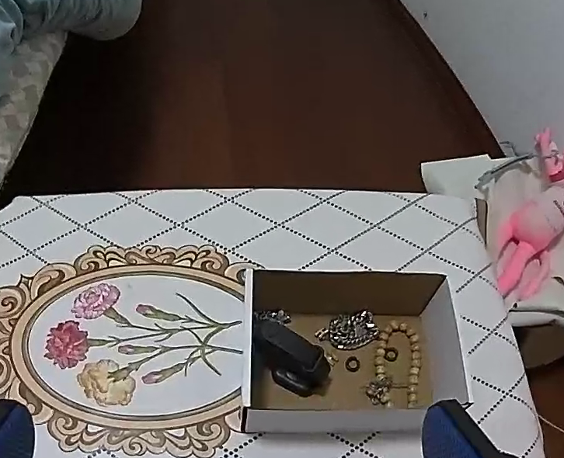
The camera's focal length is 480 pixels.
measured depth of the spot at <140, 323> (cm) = 42.4
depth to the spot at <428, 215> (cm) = 54.2
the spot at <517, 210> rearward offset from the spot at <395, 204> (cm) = 35.1
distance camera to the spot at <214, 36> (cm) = 158.8
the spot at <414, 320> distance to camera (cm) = 45.0
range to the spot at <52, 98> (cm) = 130.7
